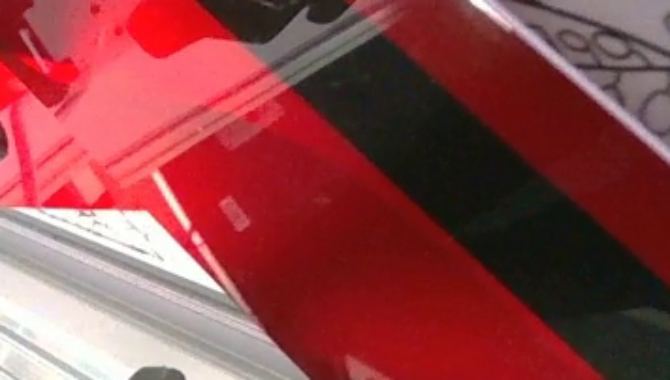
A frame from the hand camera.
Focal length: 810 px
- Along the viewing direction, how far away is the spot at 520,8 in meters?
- 0.051 m.
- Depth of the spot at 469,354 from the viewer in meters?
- 0.067 m.
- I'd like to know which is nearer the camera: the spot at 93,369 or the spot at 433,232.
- The spot at 433,232.
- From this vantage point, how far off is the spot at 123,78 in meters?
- 0.076 m.
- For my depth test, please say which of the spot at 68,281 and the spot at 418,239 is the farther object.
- The spot at 68,281.
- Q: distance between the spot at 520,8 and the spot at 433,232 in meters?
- 0.019 m.
